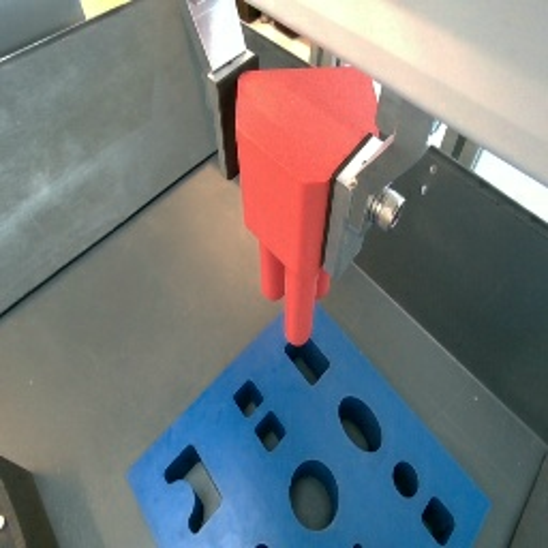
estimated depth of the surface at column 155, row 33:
0.521 metres
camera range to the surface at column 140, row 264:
0.466 metres
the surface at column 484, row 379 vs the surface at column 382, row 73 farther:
The surface at column 484, row 379
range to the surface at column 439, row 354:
0.399 metres
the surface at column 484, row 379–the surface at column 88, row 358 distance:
0.465 metres
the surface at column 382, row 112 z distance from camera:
0.097 metres
